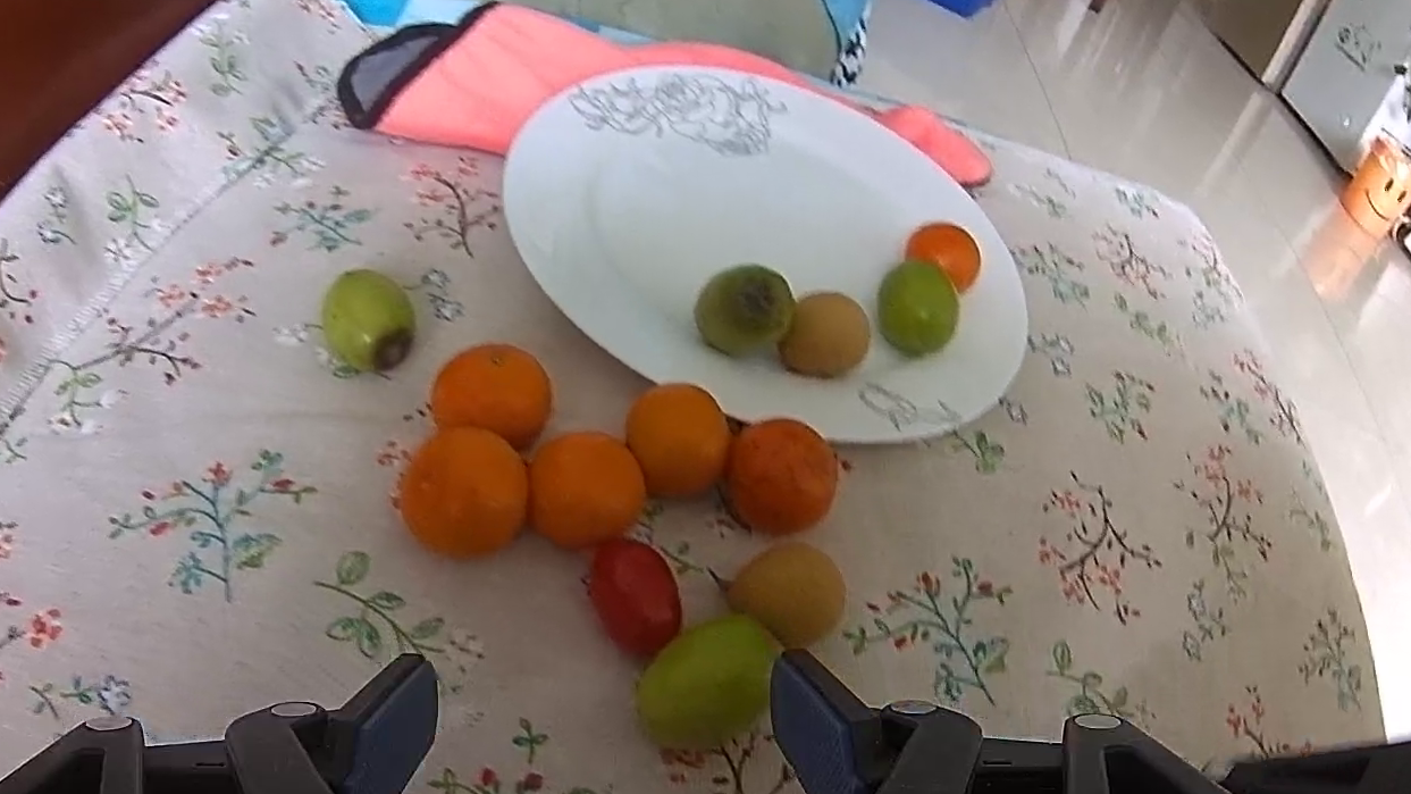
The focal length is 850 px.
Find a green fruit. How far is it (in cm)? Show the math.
Position in the image: (705, 687)
Endpoints: (643, 720), (777, 644)
Span in the image = √((777 - 643)² + (720 - 644)²) = 154 px
Real span ≈ 3.5 cm
Depth = focal length · real span / span in the image = 850 · 3.5 / 154 = 19.3 cm
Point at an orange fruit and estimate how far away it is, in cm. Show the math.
Position in the image: (465, 487)
Endpoints: (463, 427), (463, 558)
Span in the image = 558 - 427 = 131 px
Real span ≈ 3.2 cm
Depth = focal length · real span / span in the image = 850 · 3.2 / 131 = 20.8 cm
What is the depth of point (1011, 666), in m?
0.22
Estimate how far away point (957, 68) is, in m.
1.34
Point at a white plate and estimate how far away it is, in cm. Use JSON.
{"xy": [648, 181], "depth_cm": 31.7}
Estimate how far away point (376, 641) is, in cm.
20.0
